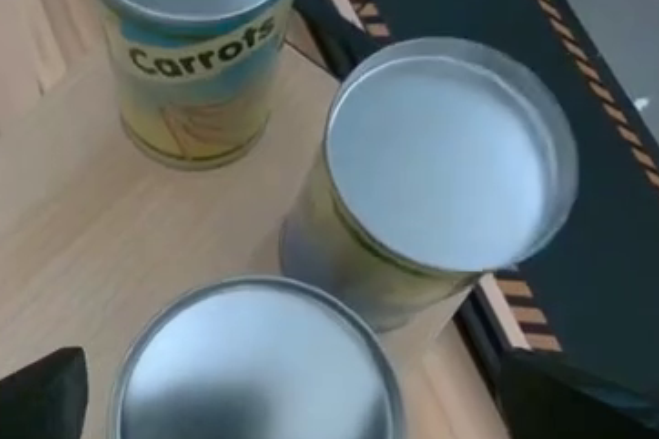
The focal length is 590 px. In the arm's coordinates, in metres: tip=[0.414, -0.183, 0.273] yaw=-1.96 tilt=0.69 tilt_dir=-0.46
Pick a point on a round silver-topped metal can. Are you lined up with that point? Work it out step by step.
Round silver-topped metal can: pixel (259, 434)
Going straight down, the gripper lands at: (283, 389)
Error right in the picture ≈ -0.005 m
Error up in the picture ≈ -0.010 m
Picture right, in the arm's axes = (cos(yaw), sin(yaw)) = (cos(-1.96), sin(-1.96)) = (-0.379, -0.925)
Picture up, in the arm's axes = (-sin(yaw), cos(yaw)) = (0.925, -0.379)
Move = error right * picture right + error up * picture up = -0.005 * (-0.379, -0.925) + (-0.010) * (0.925, -0.379) = (-0.007, 0.008) m
New position = tip + move = (0.414, -0.183) + (-0.007, 0.008) = (0.407, -0.175) m
Length of the move = sqrt((-0.007)^2 + 0.008^2) = 0.011 m
Lined up (within 0.02 m)? 0.011 < 0.02, so yes
